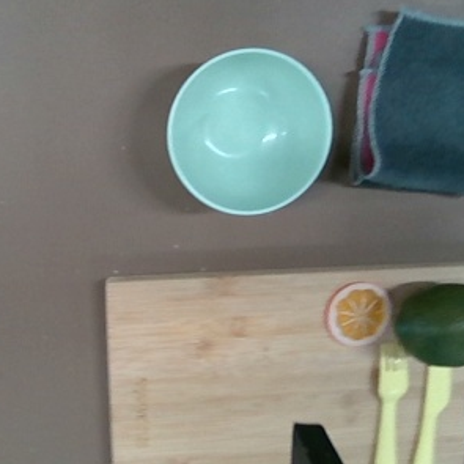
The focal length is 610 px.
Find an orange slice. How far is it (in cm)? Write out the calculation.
Location: (356, 315)
Edge pixels: (357, 283), (357, 345)
Apparent size = 345 - 283 = 62 px
Actual size ~ 5.5 cm
Depth = focal length * actual size / apparent size = 610 * 5.5 / 62 = 54.1 cm
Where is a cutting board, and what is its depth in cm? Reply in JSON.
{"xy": [220, 359], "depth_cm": 52.3}
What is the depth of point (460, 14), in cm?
48.7
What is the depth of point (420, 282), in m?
0.520
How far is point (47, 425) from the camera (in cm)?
53.9
